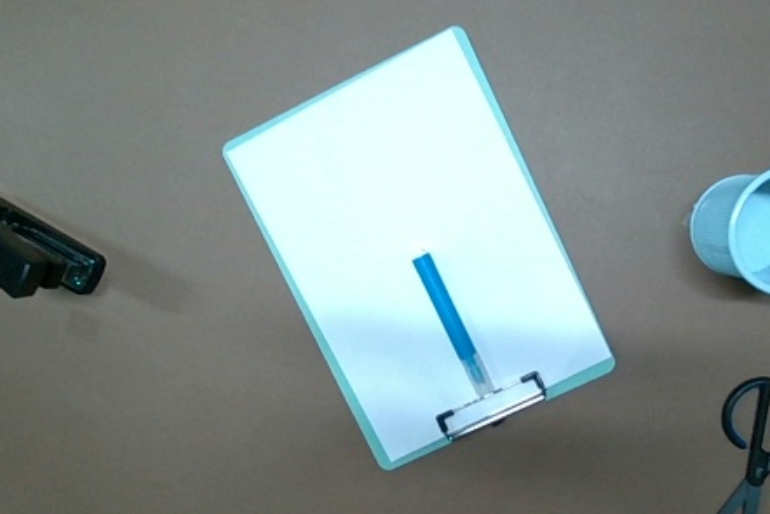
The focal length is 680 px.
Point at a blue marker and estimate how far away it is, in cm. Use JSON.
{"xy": [427, 272], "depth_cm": 55.4}
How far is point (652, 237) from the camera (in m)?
0.552
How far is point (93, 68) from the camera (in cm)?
56.1
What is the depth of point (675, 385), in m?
0.567
